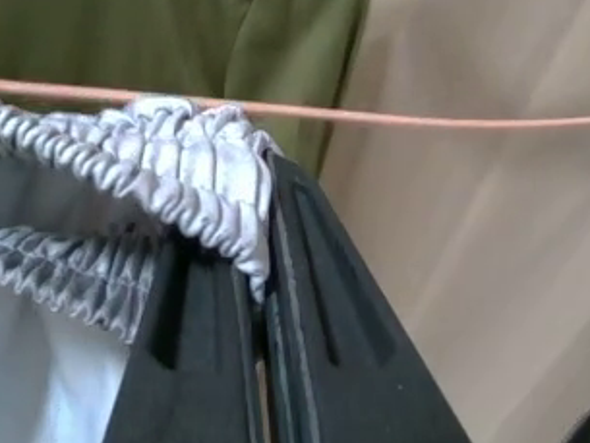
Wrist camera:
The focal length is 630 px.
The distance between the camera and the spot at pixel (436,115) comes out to 53.3 centimetres.
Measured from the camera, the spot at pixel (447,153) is 54.5 centimetres away.
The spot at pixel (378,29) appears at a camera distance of 51.6 centimetres.
